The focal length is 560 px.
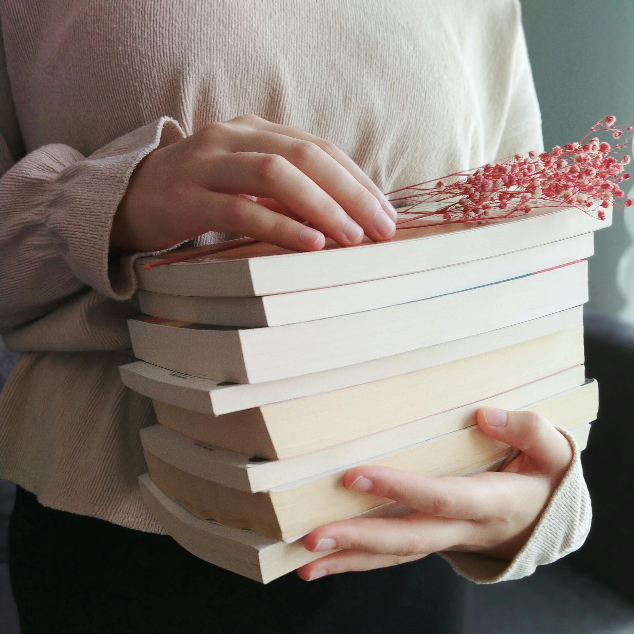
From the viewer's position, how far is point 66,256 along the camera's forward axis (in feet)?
1.69

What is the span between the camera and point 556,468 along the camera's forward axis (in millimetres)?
497

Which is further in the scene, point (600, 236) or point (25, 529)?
point (600, 236)

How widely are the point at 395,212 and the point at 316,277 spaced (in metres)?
0.11

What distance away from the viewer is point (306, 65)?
2.00ft

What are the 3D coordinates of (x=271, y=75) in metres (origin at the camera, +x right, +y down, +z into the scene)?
(-0.05, -0.25, 0.58)

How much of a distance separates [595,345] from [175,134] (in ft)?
3.10

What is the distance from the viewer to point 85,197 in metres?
0.47

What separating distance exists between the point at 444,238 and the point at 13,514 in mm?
639

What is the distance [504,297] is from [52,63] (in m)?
0.52

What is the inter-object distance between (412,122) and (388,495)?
452mm

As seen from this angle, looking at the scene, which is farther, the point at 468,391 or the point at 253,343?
the point at 468,391

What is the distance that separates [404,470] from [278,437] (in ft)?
0.38

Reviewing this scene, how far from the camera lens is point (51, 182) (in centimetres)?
53

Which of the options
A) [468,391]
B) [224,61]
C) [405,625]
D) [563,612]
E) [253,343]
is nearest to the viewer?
[253,343]

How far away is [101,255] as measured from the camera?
0.46m

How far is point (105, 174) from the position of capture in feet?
1.53

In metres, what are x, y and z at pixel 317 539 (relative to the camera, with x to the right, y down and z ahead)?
(0.00, 0.15, 0.39)

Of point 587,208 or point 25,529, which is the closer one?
point 587,208

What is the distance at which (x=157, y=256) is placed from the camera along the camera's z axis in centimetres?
49

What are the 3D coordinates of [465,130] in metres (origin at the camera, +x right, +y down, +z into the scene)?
(0.19, -0.24, 0.72)

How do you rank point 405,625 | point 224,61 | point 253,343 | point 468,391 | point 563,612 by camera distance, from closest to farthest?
point 253,343 < point 468,391 < point 224,61 < point 405,625 < point 563,612

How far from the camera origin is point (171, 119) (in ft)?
1.61
